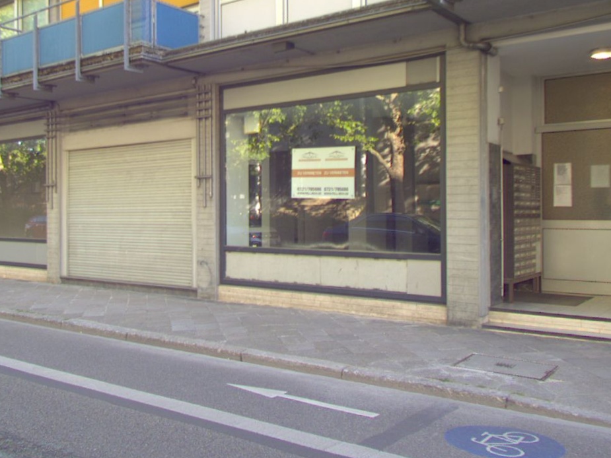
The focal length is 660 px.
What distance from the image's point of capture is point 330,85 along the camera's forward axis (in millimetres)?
9340

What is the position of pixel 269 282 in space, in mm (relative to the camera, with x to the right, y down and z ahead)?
(-555, 773, 9912)

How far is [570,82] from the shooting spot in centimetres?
1013

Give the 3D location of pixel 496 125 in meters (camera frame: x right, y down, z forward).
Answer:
(2.27, -1.24, 8.55)

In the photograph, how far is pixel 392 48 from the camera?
8.72 m

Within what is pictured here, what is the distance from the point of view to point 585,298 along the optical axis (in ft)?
31.5

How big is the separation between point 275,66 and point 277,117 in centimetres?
134

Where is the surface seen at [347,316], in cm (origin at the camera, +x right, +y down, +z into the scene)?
(53, 113, 913)

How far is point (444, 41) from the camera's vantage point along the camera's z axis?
8.43 meters

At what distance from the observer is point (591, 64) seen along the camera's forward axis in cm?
972

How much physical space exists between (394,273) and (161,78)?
4.89 m

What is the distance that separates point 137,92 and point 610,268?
765 cm

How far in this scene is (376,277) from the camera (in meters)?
9.08

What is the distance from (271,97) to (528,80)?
367cm

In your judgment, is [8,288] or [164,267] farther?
[8,288]

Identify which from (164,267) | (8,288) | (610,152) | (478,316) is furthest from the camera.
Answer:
(8,288)

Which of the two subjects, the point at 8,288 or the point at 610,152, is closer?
the point at 610,152

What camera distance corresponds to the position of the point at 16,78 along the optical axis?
35.7 feet

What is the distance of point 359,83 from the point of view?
9108mm

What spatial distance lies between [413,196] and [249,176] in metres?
6.98

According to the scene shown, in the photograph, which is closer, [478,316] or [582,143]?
[478,316]

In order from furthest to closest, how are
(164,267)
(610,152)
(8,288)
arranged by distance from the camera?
(8,288)
(164,267)
(610,152)

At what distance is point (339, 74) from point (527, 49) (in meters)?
2.30
